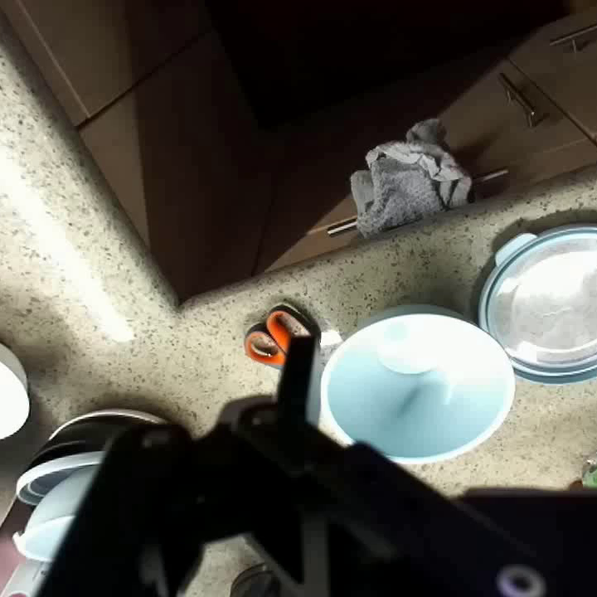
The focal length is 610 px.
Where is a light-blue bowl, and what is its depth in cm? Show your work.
Location: (420, 374)
Edge pixels: (335, 351), (504, 417)
Size in pixels = √((504 − 335)² + (417 − 351)²) = 181 px
Physical size ≈ 18.1 cm
Depth = focal length × physical size / size in pixels = 610 × 18.1 / 181 = 61.0 cm
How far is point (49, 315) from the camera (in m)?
0.601
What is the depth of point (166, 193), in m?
0.718
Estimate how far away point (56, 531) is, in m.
0.592
